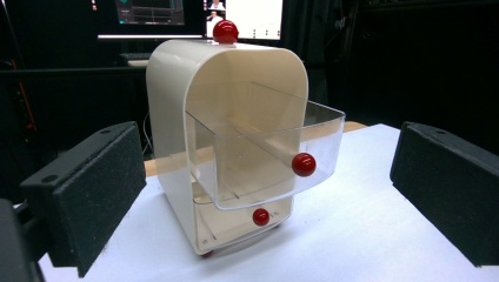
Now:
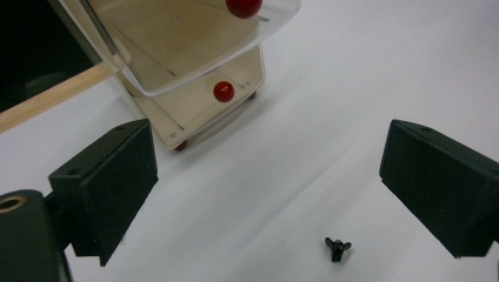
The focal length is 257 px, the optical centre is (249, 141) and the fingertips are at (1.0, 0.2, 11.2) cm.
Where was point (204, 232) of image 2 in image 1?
out of view
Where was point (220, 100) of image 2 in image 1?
[256, 223]
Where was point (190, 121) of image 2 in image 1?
[222, 233]
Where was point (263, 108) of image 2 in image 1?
[284, 238]
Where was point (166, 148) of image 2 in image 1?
[197, 252]
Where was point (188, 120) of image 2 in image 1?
[221, 231]
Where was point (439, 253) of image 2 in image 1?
out of view
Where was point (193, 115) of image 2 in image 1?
[226, 228]
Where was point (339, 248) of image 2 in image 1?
out of view
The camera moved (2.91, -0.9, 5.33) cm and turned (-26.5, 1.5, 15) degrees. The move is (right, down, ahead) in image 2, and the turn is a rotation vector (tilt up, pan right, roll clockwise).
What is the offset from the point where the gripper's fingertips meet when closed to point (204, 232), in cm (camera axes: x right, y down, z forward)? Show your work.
Match in image 1: out of view, so can't triangulate
Depth ≈ 19.5 cm
Right of the camera = (x - centre x) × depth / focal length = (204 - 249) × 19.5 / 257 = -3.4 cm
Down from the camera = (y - centre y) × depth / focal length = (232 - 141) × 19.5 / 257 = 6.9 cm
Offset = (right, down, depth) - fingertips = (-3.4, 6.9, 19.5) - (1.0, 0.2, 11.2) = (-4.4, 6.7, 8.3) cm
Would closing now pinch that exact spot? no
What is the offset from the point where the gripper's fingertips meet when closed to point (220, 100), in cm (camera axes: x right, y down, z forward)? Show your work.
Match in image 1: (256, 223)
Lens distortion: small
Without the rotation = (256, 223) rotated by (26.5, -1.5, -15) degrees = (254, 99)
Parallax in x = 254 - 220 = 34 px
Pixels from centre = 254 - 249 = 5 px
Depth = (focal length × move right - pixels from centre × move ahead) / parallax = (257 × 2.91 - 5 × 5.33) / 34 = (747.87 - 26.65) / 34 = 721.22 / 34 = 21.2 cm
Right of the camera = (x - centre x) × depth / focal length = (220 - 249) × 21.2 / 257 = -2.4 cm
Down from the camera = (y - centre y) × depth / focal length = (100 - 141) × 21.2 / 257 = -3.4 cm
Offset = (right, down, depth) - fingertips = (-2.4, -3.4, 21.2) - (1.0, 0.2, 11.2) = (-3.4, -3.6, 10.0) cm
Would closing now pinch that exact spot? no
